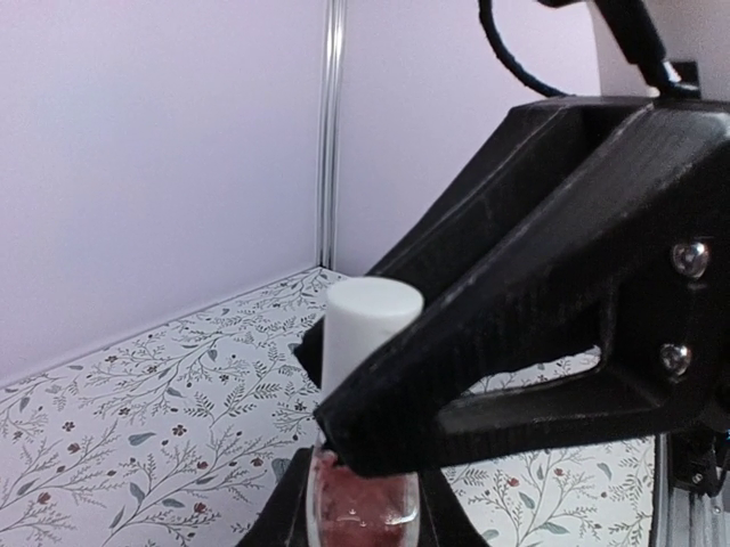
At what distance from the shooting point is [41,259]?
41.2 centimetres

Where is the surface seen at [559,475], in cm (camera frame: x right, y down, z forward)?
(20.6, 21.6, 32.9)

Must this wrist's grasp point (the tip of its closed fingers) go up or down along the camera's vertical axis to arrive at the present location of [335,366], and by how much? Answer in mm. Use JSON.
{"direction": "up", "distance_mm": 36}

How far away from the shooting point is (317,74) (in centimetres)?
75.3

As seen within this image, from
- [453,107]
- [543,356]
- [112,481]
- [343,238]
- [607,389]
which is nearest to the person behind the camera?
[607,389]

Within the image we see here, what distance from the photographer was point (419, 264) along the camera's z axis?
70 mm

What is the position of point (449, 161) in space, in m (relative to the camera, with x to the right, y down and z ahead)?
(0.162, -0.195, 0.681)

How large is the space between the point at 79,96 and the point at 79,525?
51.2cm

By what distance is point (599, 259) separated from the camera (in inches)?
1.85

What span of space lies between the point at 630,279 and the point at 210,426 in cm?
42.4

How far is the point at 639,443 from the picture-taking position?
0.355 m

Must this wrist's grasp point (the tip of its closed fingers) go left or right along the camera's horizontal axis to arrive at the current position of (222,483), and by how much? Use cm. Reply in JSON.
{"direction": "left", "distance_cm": 13.1}

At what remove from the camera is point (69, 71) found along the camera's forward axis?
14.67 inches

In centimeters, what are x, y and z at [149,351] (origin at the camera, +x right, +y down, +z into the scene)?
(-30.7, 12.1, 50.0)

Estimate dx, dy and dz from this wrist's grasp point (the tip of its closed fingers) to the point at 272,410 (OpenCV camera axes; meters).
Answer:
(-0.103, 0.112, 0.325)

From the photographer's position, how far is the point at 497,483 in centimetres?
32.8

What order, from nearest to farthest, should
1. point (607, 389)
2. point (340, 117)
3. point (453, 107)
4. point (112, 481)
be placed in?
point (607, 389) → point (112, 481) → point (453, 107) → point (340, 117)

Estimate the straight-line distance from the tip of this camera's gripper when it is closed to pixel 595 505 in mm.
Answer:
352

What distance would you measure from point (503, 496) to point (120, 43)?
731 millimetres

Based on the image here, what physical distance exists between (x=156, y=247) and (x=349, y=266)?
1.450 ft

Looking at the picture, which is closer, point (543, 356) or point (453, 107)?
point (543, 356)

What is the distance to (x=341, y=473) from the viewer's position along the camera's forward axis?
0.071m

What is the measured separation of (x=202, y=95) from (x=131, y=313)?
0.375 meters

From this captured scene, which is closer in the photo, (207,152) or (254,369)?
(254,369)

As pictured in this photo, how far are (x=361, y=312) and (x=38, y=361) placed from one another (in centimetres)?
61.4

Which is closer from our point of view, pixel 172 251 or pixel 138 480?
pixel 138 480

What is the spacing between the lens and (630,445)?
0.356 metres
